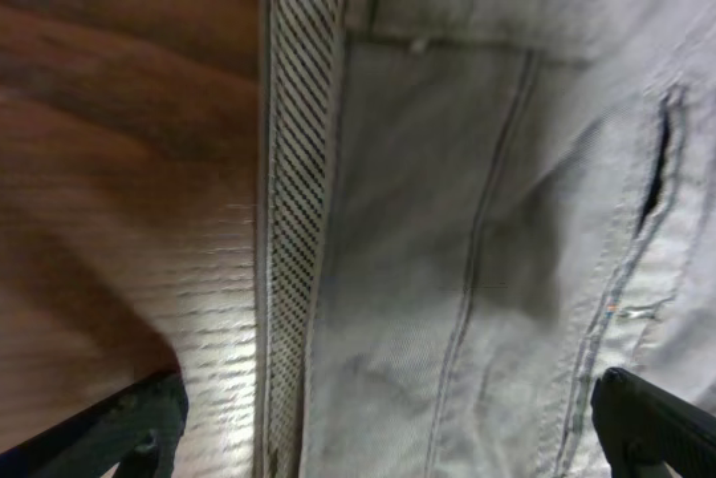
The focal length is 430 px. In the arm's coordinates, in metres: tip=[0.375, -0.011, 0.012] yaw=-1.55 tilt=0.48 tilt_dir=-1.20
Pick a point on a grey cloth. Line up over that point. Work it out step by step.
Grey cloth: pixel (513, 206)
Spot straight below the gripper: (360, 356)
Offset right in the picture ~ 0.043 m
Offset up in the picture ~ 0.035 m
Picture right, in the arm's axes = (cos(yaw), sin(yaw)) = (cos(-1.55), sin(-1.55)) = (0.021, -1.000)
Picture up, in the arm's axes = (-sin(yaw), cos(yaw)) = (1.000, 0.021)
Move = offset right * picture right + offset up * picture up = 0.043 * (0.021, -1.000) + 0.035 * (1.000, 0.021) = (0.036, -0.042) m
New position = tip + move = (0.375, -0.011) + (0.036, -0.042) = (0.411, -0.053) m
Length of the move = sqrt(0.036**2 + (-0.042)**2) = 0.055 m
Lined up before moving (within 0.02 m)? 0.055 >= 0.02, so no
